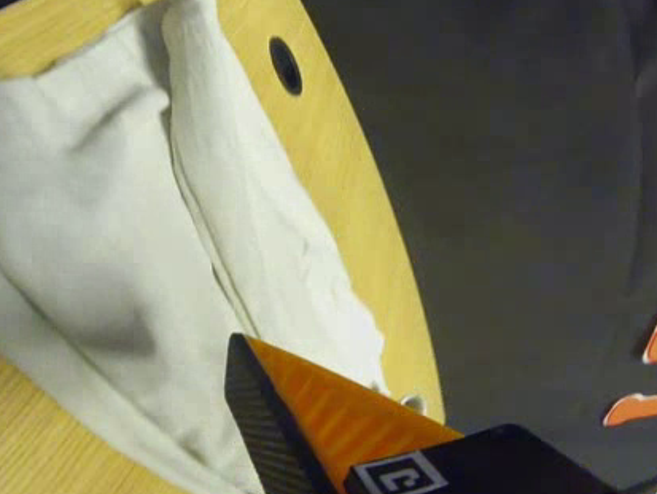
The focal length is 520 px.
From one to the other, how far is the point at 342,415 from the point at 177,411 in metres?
0.140

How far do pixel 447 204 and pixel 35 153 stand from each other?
58.3 cm

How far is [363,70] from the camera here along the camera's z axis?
55.3 centimetres

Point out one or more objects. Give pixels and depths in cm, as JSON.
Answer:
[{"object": "white trousers", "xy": [124, 219], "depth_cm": 20.6}]

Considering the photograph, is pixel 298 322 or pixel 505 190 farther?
pixel 505 190

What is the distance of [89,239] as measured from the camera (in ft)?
0.609

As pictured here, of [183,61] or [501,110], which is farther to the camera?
[501,110]

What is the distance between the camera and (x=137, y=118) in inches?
8.42

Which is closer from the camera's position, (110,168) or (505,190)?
(110,168)

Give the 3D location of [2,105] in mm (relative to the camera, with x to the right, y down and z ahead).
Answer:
(-112, -54, 144)

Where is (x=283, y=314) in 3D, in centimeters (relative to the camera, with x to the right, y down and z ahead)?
(-2.7, 5.1, 33.9)

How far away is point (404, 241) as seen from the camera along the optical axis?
2.385ft

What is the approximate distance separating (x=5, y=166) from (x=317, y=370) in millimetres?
128

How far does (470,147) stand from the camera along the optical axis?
0.607 m

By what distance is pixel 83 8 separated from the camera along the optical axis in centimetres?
19.8

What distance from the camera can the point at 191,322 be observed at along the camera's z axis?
0.809 ft

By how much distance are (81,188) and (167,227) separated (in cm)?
5.8

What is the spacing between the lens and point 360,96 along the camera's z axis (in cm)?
57.7
